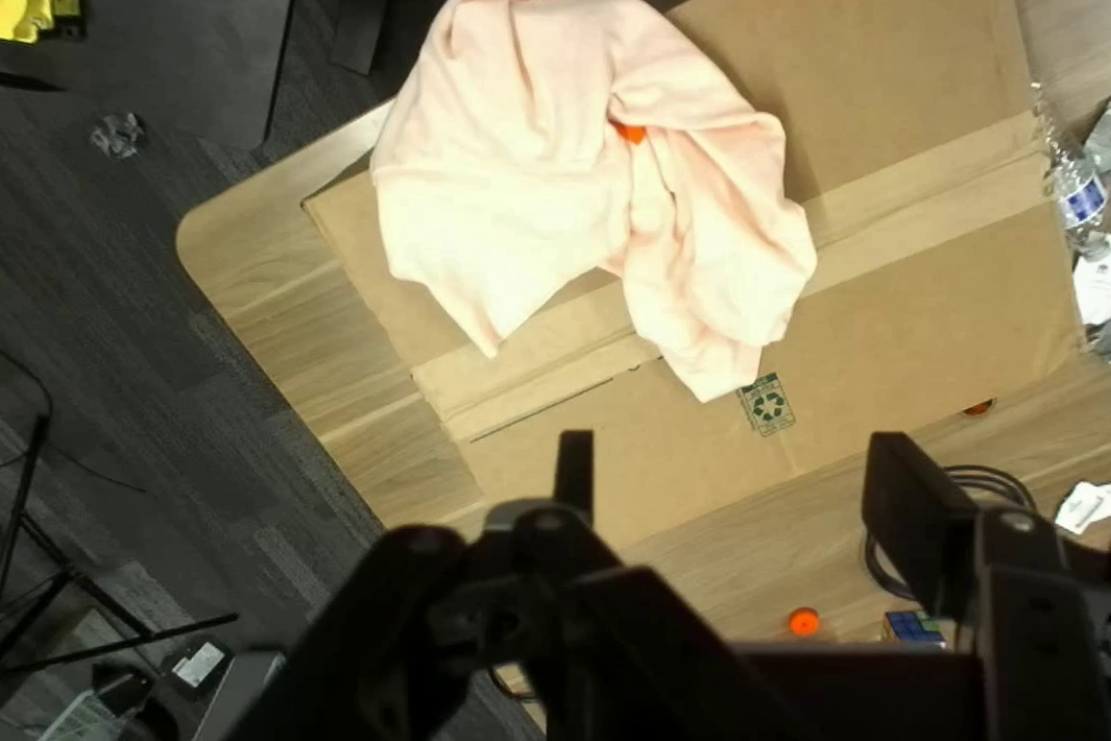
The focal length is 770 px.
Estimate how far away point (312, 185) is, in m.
0.76
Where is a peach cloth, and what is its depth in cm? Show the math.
Location: (529, 177)
Opposite edges: (397, 94), (801, 296)
Apparent size = sqrt((801 - 397)^2 + (296 - 94)^2) = 452 px
Physical size: about 28.6 cm
Distance from the camera = focal length * physical size / apparent size = 770 * 28.6 / 452 = 48.7 cm
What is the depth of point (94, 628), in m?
1.93
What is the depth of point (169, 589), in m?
1.94
